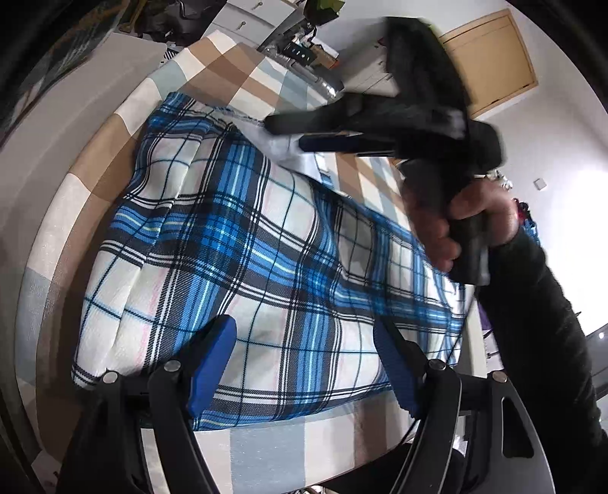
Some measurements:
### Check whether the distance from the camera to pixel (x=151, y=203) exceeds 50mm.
Yes.

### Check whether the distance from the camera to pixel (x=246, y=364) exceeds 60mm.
Yes.

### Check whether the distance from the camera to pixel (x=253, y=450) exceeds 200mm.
No.

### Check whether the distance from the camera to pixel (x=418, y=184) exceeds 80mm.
Yes.

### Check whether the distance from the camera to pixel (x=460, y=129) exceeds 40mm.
Yes.

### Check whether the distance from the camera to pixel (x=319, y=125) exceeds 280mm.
No.

